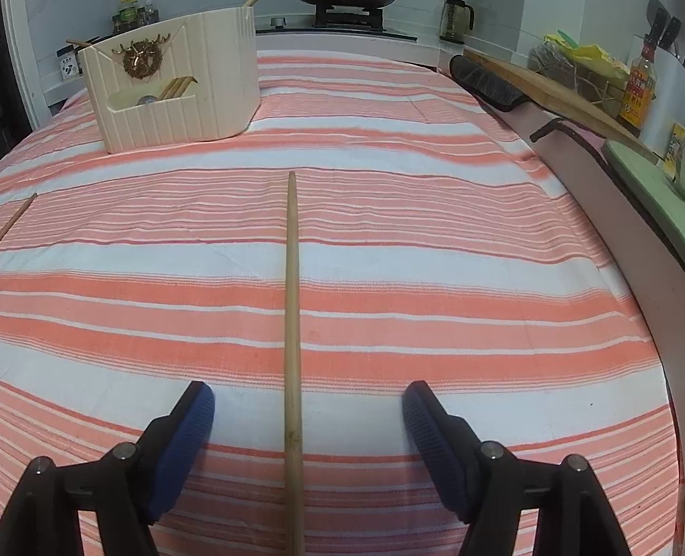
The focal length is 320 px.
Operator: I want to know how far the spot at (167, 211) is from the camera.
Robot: 18.7 cm
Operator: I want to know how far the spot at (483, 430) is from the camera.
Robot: 10.9 cm
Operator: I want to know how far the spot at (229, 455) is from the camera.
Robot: 9.7 cm
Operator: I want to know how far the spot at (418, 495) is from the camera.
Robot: 9.2 cm
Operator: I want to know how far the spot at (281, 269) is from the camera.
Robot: 15.8 cm
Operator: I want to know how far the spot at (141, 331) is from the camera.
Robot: 12.6 cm
